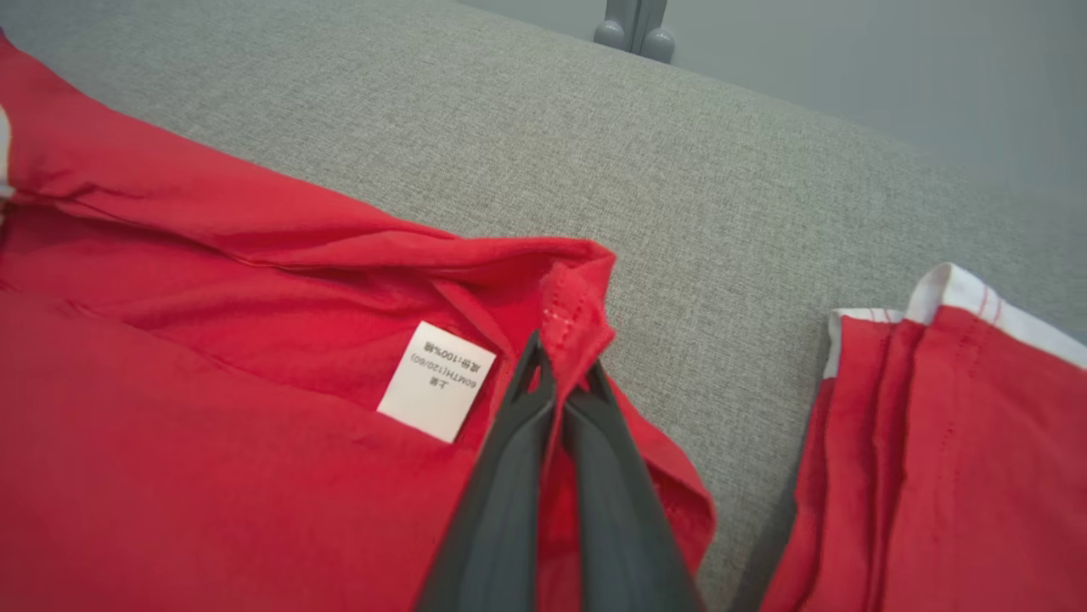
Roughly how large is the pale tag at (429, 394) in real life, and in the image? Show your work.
True size ≈ 3.0 cm
Edge pixels: (414, 426), (458, 338)
Apparent size = sqrt((458 - 414)^2 + (426 - 338)^2) = 98 px
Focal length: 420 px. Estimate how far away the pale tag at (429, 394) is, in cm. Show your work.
Depth = focal length * true size / apparent size = 420 * 3.0 / 98 = 12.9 cm
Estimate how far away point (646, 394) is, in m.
0.142
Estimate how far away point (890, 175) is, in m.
0.215
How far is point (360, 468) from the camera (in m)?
0.118
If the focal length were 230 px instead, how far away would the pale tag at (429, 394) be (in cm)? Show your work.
Depth = focal length * true size / apparent size = 230 * 3.0 / 98 = 7.0 cm
